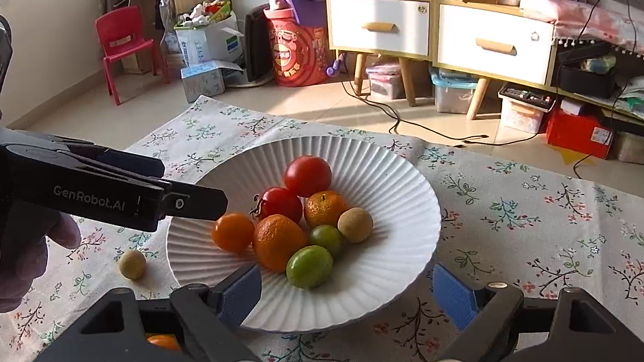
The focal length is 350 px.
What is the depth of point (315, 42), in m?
1.33
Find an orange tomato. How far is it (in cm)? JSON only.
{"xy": [233, 231], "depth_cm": 24.2}
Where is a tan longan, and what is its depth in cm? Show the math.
Pixel: (356, 225)
Opposite edges: (345, 211), (367, 239)
Size in pixels = √((367 - 345)² + (239 - 211)²) = 36 px
True size ≈ 2.6 cm
Distance = focal length × true size / size in pixels = 350 × 2.6 / 36 = 25.3 cm
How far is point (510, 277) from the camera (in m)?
0.24
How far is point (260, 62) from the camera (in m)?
1.40
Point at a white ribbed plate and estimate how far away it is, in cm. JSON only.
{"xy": [396, 197], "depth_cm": 28.0}
